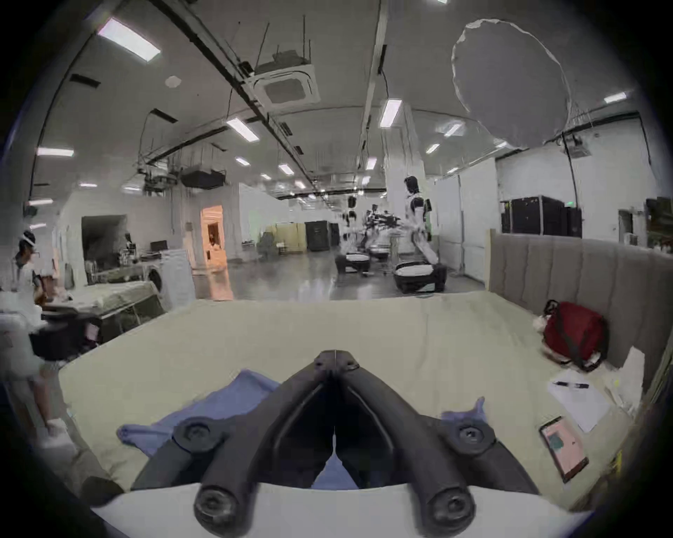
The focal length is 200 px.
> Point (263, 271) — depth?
498.3 cm
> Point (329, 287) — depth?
320.1 cm
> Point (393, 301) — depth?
102.8 cm
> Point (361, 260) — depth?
382.7 cm
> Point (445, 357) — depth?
49.2 cm
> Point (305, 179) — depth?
795.1 cm
